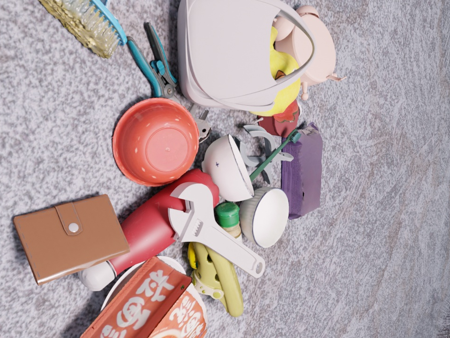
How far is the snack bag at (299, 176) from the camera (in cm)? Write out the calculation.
Edge pixels: (304, 126), (302, 215)
True size parallel to the image plane ≈ 19.5 cm
Apparent size = √((304 − 302)² + (215 − 126)²) = 89 px
Focal length ≈ 430 px
Depth = focal length × true size / apparent size = 430 × 19.5 / 89 = 94.2 cm
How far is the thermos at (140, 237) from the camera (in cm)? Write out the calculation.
Edge pixels: (81, 282), (212, 181)
True size parallel to the image plane ≈ 23.9 cm
Apparent size = √((212 − 81)² + (282 − 181)²) = 165 px
Depth = focal length × true size / apparent size = 430 × 23.9 / 165 = 62.3 cm
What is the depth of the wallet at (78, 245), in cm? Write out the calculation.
Edge pixels: (24, 251), (116, 216)
True size parallel to the image plane ≈ 12.2 cm
Apparent size = √((116 − 24)² + (251 − 216)²) = 98 px
Depth = focal length × true size / apparent size = 430 × 12.2 / 98 = 53.5 cm
